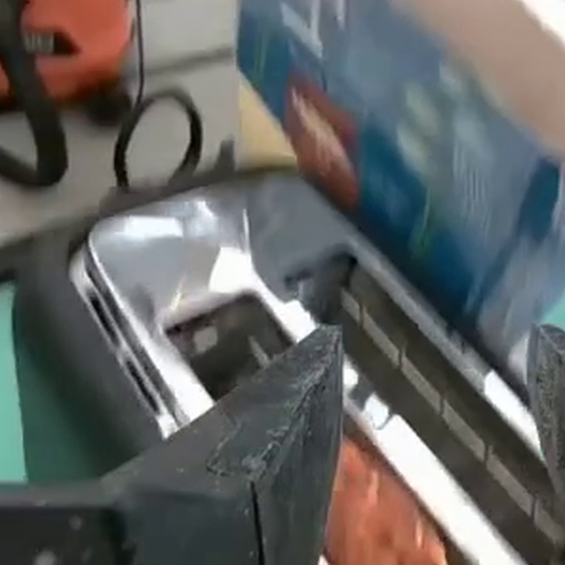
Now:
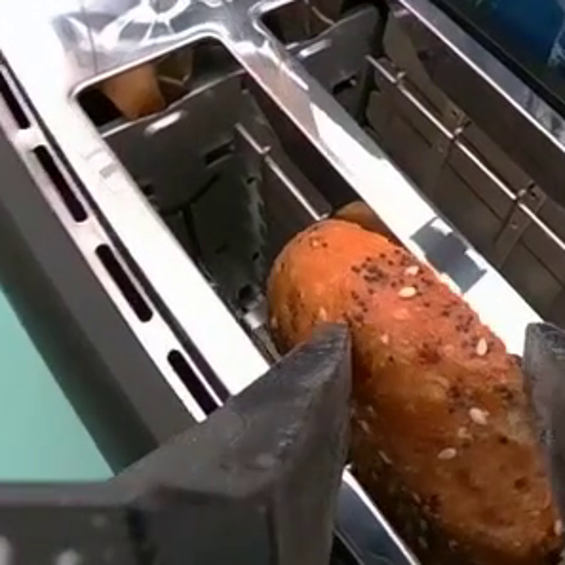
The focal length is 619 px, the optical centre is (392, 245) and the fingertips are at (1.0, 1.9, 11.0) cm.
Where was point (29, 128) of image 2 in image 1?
[120, 346]
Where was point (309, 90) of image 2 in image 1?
[308, 319]
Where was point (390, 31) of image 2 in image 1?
[358, 276]
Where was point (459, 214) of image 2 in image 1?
[402, 403]
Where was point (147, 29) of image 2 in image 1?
[209, 283]
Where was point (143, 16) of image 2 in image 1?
[205, 273]
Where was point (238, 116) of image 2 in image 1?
[256, 331]
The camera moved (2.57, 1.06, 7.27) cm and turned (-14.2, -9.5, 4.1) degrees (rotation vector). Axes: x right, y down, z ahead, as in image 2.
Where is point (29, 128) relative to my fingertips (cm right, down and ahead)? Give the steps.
Match in image 1: (120, 346)
Lens distortion: small
With the camera's turn undone = (120, 346) rotated by (14.2, 9.5, -4.1) degrees = (240, 204)
Parallax in x = 240 - 29 = 211 px
Pixels from centre = 240 - 392 = -152 px
Depth = (focal length * move right - pixels from centre * move ahead) / parallax = (619 * 2.57 - (-152) * 7.27) / 211 = (1590.83 - (-1105.04)) / 211 = 2695.87 / 211 = 12.8 cm
Right of the camera = (x - centre x) * depth / focal length = (29 - 392) * 12.8 / 619 = -7.5 cm
Down from the camera = (y - centre y) * depth / focal length = (128 - 245) * 12.8 / 619 = -2.4 cm
Offset = (right, down, depth) - fingertips = (-7.5, -2.4, 12.8) - (1.0, 1.9, 11.0) = (-8.5, -4.3, 1.8) cm
Between the fingers? no
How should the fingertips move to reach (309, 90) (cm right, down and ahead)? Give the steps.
Match in image 1: (308, 319)
Lens distortion: small
With the camera's turn undone = (308, 319) rotated by (14.2, 9.5, -4.1) degrees = (412, 167)
Parallax in x = 412 - 309 = 103 px
Pixels from centre = 412 - 392 = 20 px
Depth = (focal length * move right - pixels from centre * move ahead) / parallax = (619 * 2.57 - 20 * 7.27) / 103 = (1590.83 - 145.4) / 103 = 1445.43 / 103 = 14.0 cm
Right of the camera = (x - centre x) * depth / focal length = (309 - 392) * 14.0 / 619 = -1.9 cm
Down from the camera = (y - centre y) * depth / focal length = (90 - 245) * 14.0 / 619 = -3.5 cm
Offset = (right, down, depth) - fingertips = (-1.9, -3.5, 14.0) - (1.0, 1.9, 11.0) = (-2.9, -5.4, 3.0) cm
Between the fingers? no
